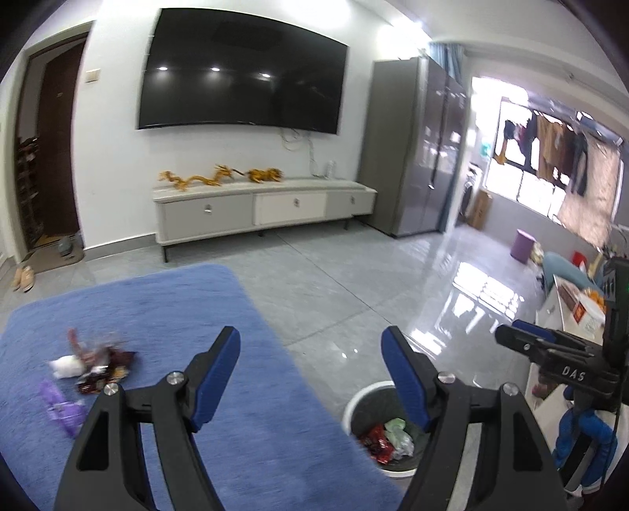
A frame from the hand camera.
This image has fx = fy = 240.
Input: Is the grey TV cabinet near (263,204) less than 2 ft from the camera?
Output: no
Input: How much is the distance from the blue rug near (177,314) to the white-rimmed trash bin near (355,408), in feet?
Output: 1.4 ft
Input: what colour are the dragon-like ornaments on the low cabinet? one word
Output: Gold
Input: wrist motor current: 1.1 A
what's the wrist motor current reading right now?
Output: The wrist motor current reads 1.1 A.
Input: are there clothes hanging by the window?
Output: Yes, several clothes are hanging in front of the window.
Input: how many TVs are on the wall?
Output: Just one
